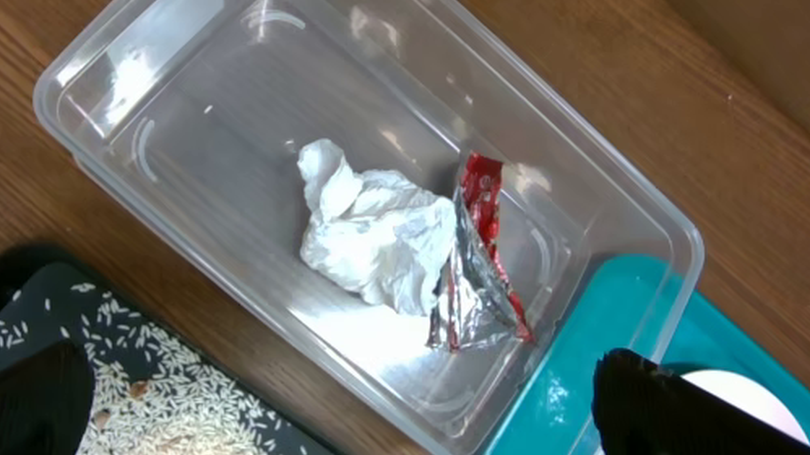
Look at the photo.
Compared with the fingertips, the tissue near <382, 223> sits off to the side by 2 centimetres to the right.
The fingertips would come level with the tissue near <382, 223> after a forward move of 20 centimetres.
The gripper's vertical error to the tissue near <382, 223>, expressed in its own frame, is 9 centimetres down.
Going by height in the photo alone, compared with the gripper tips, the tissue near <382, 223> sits higher.
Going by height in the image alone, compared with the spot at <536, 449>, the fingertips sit higher.
